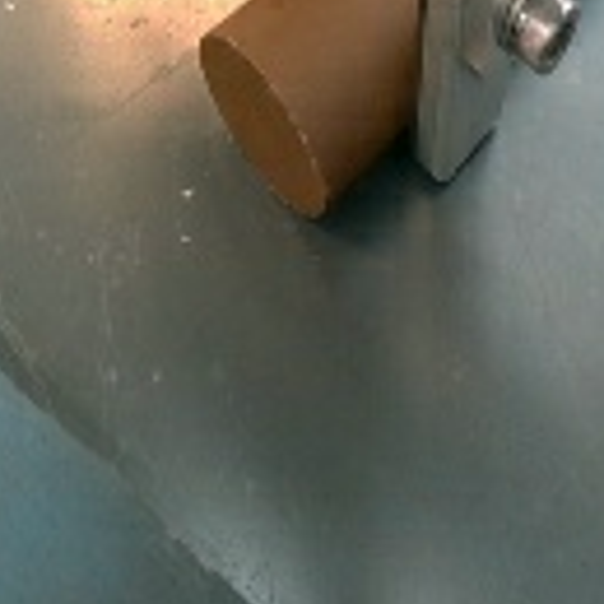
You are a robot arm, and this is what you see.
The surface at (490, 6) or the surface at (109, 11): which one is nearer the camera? the surface at (490, 6)
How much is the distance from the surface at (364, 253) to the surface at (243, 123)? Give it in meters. 0.029 metres
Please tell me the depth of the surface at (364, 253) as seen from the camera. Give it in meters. 0.133 metres
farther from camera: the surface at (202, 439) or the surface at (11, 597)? the surface at (202, 439)
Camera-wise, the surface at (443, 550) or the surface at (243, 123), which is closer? the surface at (443, 550)
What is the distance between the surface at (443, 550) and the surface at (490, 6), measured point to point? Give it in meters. 0.064 metres
